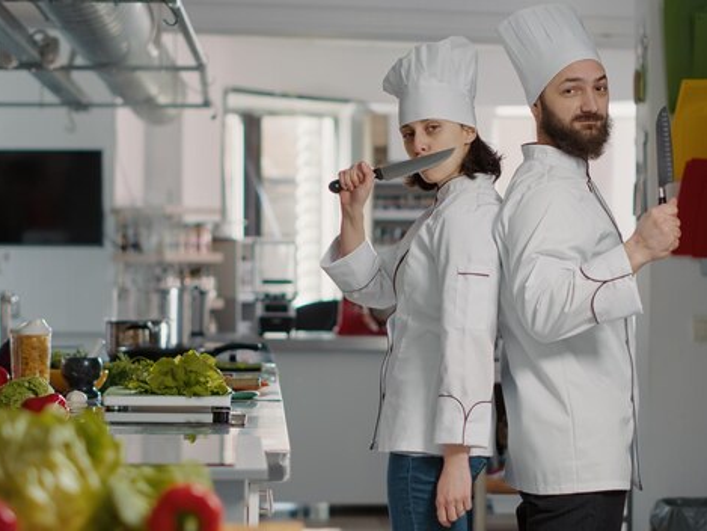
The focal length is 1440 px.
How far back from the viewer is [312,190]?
36.0 ft

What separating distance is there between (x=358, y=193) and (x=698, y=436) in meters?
2.76

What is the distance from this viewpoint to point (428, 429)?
2.50 metres

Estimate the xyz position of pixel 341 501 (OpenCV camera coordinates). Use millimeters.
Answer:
(-54, 1052, 6434)

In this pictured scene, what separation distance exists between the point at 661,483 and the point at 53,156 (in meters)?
5.22

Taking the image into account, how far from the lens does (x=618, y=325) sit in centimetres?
247

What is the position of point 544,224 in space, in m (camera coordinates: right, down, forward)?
(0.32, -0.07, 2.39)

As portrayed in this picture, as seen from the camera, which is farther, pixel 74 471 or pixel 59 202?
pixel 59 202

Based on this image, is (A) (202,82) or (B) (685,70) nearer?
(B) (685,70)

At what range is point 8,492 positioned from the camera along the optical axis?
1.16m

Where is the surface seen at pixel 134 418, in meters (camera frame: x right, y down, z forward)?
(-0.40, 0.28, 2.65)

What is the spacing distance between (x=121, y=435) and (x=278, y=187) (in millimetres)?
8588

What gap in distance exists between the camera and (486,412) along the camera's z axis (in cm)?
243

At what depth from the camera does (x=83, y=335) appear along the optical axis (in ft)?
28.7

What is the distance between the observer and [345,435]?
645 cm

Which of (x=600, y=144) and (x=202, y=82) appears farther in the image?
(x=202, y=82)

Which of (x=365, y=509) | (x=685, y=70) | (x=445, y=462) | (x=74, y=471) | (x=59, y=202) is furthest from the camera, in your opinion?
(x=59, y=202)

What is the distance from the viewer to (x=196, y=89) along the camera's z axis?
928cm

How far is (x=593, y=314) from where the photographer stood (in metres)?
2.30

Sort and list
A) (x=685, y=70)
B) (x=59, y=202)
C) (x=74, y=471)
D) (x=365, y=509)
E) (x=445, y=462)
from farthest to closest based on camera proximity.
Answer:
(x=59, y=202)
(x=365, y=509)
(x=685, y=70)
(x=445, y=462)
(x=74, y=471)

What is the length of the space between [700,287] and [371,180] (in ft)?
8.80

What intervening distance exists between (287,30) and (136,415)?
13.3 feet

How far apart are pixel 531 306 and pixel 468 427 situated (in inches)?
9.3
